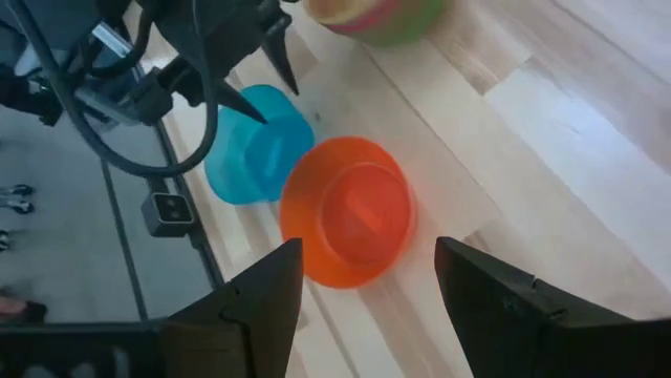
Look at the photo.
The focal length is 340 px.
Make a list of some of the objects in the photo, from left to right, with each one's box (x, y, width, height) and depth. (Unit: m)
1. blue bowl: [204, 85, 111, 120], 0.379 m
2. orange bowl: [280, 136, 136, 152], 0.307 m

